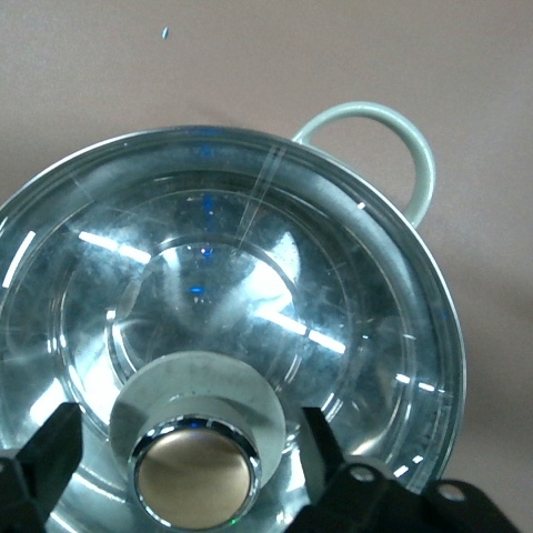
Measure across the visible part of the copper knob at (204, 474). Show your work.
Actual size ≈ 3.9 cm
Edges: (140, 499), (249, 457)
Apparent size = √((249 - 140)² + (499 - 457)²) = 117 px
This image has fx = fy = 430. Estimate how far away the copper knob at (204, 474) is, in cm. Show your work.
Depth = focal length · actual size / apparent size = 430 · 3.9 / 117 = 14.3 cm
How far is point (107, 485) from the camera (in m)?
0.210
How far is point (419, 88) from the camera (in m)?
0.305
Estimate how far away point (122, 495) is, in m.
0.211
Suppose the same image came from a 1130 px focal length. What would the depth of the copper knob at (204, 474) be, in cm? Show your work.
Depth = focal length · actual size / apparent size = 1130 · 3.9 / 117 = 37.7 cm
